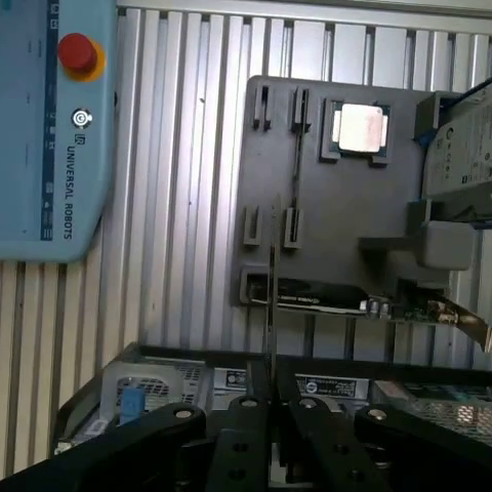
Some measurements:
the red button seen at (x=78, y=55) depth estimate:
32.3 cm
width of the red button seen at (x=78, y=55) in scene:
3.0 cm
